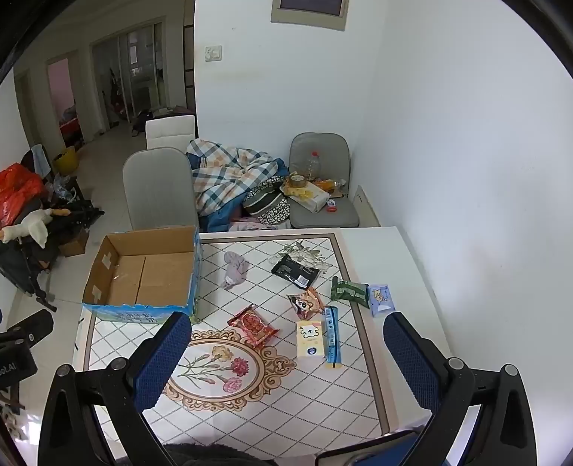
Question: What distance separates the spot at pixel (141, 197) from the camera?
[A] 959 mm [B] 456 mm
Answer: [A] 959 mm

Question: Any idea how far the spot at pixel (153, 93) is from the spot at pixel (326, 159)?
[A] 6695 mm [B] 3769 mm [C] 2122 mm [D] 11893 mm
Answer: [B] 3769 mm

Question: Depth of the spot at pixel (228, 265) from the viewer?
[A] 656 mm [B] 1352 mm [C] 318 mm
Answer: [A] 656 mm

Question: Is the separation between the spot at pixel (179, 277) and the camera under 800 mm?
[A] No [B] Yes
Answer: [B] Yes

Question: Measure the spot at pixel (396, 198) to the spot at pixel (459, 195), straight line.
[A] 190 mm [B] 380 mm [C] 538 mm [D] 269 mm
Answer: [B] 380 mm

